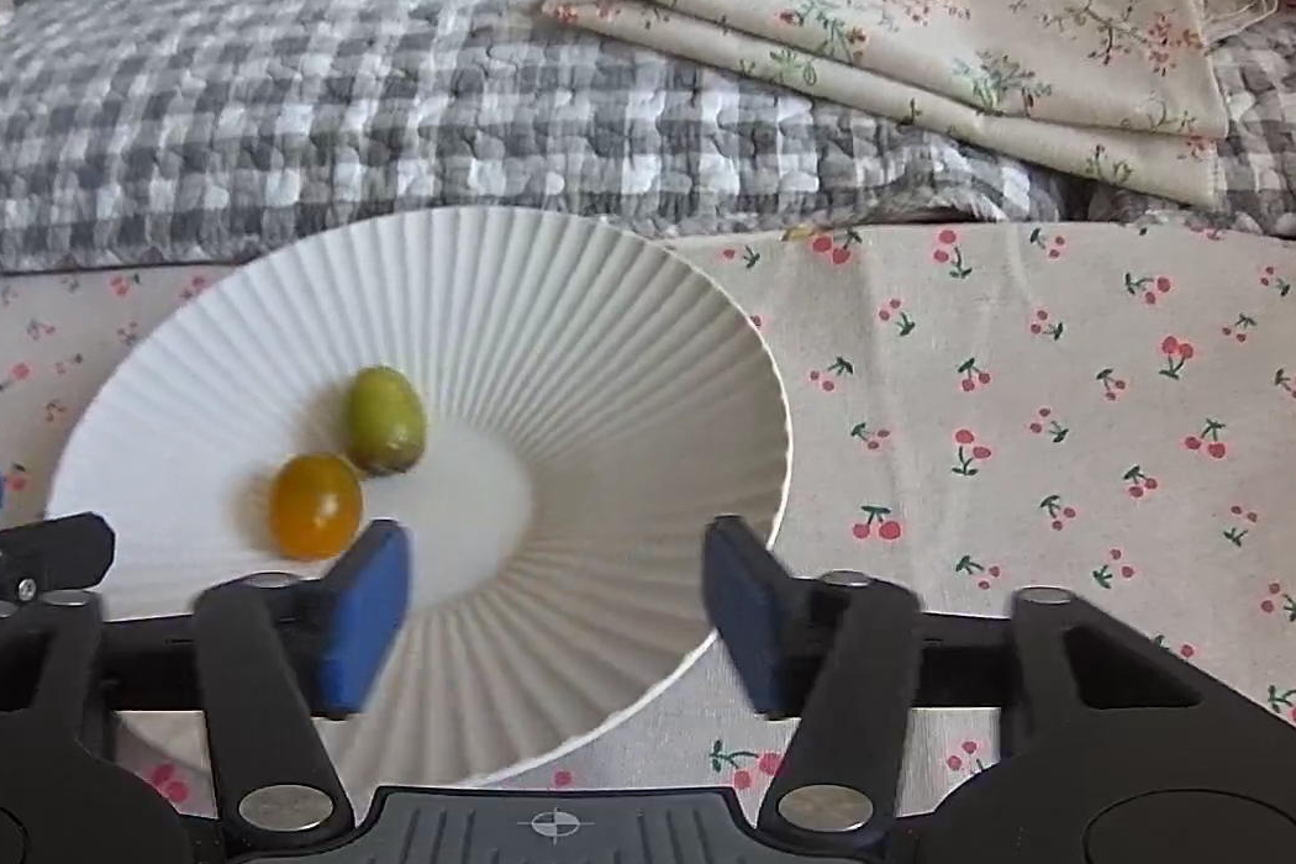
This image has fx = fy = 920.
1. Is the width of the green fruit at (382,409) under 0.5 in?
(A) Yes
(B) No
B
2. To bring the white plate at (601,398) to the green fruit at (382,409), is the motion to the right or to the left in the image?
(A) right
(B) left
B
